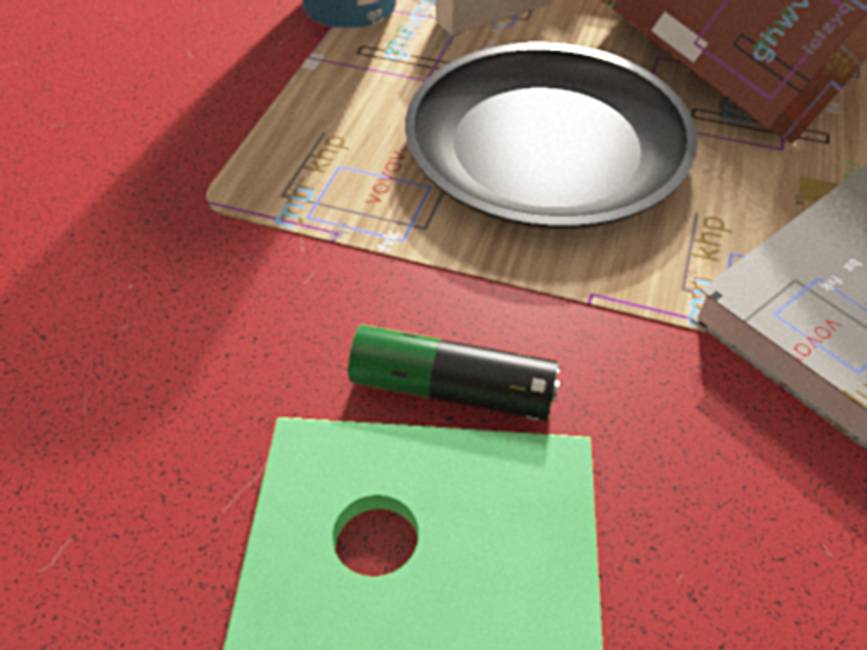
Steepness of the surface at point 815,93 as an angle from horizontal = 90°
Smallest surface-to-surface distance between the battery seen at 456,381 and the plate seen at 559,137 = 2.6 inches
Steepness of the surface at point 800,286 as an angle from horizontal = 0°
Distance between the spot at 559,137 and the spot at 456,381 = 6.2 inches
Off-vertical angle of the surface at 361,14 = 12°
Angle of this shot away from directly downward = 39°
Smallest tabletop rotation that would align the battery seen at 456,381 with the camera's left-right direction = 13°
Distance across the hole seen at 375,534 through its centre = 1.0 inches
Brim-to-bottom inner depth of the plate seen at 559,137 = 0.4 inches
